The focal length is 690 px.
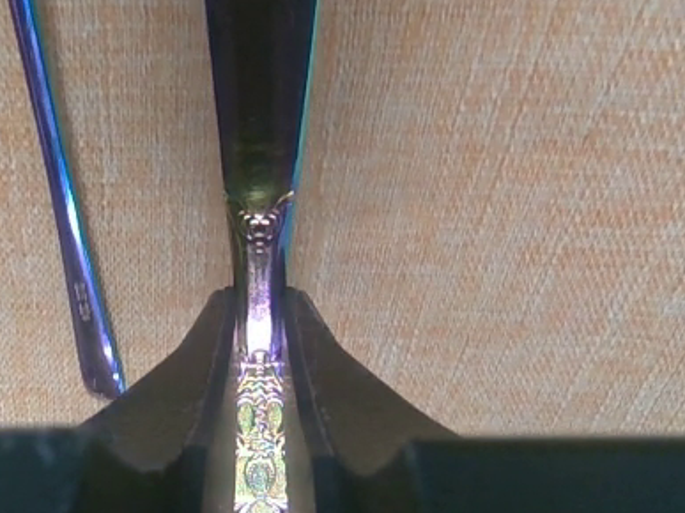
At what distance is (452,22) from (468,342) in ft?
0.284

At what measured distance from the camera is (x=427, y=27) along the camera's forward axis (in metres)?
0.132

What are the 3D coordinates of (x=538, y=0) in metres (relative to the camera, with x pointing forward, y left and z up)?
(0.130, -0.036, 0.047)

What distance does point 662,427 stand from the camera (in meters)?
0.204

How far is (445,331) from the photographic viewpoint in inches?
7.20

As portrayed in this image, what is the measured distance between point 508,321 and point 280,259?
70mm

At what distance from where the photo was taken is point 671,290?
0.176 m

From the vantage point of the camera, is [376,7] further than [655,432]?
No

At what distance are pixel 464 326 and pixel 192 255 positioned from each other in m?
0.072

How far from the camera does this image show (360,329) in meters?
0.182

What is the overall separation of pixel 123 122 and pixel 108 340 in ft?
0.217

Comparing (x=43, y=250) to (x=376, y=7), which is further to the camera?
(x=43, y=250)

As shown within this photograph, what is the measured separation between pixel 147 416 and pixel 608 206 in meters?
0.118

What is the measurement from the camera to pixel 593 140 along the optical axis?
0.149 m

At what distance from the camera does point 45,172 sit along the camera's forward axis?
0.149 metres

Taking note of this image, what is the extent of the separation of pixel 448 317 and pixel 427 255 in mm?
21

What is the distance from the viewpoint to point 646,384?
19.5 centimetres

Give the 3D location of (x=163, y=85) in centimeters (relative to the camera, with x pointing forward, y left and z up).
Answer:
(13.7, 3.7, 3.5)

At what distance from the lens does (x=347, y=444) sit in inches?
2.85

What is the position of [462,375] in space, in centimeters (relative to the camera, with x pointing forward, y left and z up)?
(19.3, -3.2, -3.2)

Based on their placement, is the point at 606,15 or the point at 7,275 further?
the point at 7,275

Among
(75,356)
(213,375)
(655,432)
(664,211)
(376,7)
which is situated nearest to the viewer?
(213,375)

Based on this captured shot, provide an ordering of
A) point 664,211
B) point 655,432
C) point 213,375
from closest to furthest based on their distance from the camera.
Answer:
point 213,375
point 664,211
point 655,432
